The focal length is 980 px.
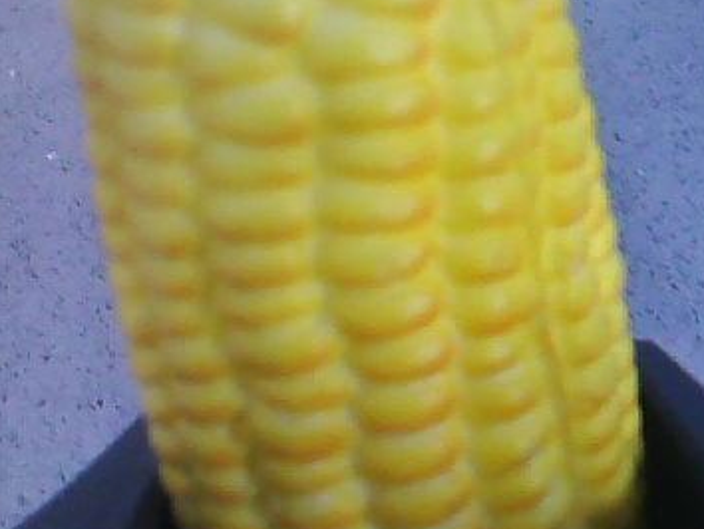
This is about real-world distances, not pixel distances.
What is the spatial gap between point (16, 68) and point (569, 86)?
458 millimetres

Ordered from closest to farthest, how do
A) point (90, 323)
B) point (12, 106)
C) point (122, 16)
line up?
point (122, 16) < point (90, 323) < point (12, 106)

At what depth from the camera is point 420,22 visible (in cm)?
7.4

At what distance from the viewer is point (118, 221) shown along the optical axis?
0.273 feet

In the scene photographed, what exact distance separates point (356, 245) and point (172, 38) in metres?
0.021

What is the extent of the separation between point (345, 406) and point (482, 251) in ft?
0.056

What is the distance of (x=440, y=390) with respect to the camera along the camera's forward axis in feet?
0.272

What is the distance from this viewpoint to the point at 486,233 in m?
0.080

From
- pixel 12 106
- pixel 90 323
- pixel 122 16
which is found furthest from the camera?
pixel 12 106

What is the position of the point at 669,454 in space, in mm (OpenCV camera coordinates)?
(30, 18, 94)

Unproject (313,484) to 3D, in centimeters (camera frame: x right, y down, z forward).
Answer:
(-0.3, 1.8, 8.6)

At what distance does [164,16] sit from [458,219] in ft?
0.092

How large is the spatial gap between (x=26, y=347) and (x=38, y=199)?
70 millimetres

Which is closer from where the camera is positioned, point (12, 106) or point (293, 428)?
point (293, 428)

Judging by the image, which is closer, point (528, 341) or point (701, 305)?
point (528, 341)

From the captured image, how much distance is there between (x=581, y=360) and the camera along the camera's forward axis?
0.088 metres

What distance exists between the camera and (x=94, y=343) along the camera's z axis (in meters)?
0.441

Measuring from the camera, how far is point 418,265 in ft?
0.260

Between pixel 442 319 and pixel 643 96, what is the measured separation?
1.209 ft

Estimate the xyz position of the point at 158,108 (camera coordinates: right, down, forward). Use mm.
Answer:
(-15, -12, 77)

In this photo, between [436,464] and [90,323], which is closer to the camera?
[436,464]

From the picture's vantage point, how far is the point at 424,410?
0.083m

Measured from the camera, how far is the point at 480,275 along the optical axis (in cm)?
8.1
